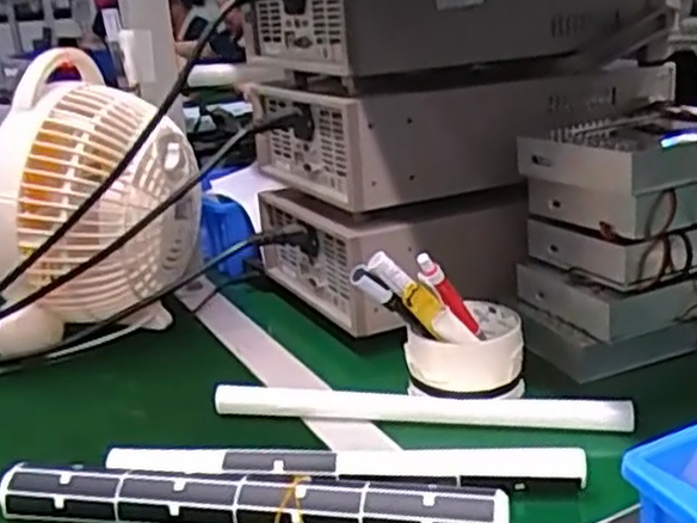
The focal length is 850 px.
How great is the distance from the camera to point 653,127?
0.742m

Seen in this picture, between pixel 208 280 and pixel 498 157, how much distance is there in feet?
1.124

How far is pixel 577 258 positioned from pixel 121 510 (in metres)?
0.388

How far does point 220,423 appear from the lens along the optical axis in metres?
0.629

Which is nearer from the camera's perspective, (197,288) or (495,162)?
(495,162)

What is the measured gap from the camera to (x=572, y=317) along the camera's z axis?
67.6cm

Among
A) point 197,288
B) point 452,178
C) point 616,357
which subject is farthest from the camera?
point 197,288

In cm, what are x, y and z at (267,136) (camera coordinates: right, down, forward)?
(-7.4, -11.4, 78.5)

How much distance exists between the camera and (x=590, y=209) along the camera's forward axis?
0.651 m

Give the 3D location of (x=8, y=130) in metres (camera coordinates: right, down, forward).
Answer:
(-0.274, -0.106, 0.703)

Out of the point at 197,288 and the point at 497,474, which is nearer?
the point at 497,474

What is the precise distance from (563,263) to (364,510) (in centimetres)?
30.8

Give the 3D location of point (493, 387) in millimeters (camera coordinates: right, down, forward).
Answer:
(104, 90, 604)

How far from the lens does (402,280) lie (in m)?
0.605

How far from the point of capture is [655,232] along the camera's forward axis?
625 millimetres

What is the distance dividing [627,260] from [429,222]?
0.569 ft

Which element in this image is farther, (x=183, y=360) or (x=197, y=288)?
(x=197, y=288)

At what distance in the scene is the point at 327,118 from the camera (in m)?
0.704

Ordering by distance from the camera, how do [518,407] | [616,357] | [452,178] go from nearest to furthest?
[518,407], [616,357], [452,178]

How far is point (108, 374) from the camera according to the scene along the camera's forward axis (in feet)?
2.360

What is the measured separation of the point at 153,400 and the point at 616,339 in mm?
356

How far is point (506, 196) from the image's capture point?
2.443 feet

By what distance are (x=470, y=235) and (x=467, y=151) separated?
0.075 meters
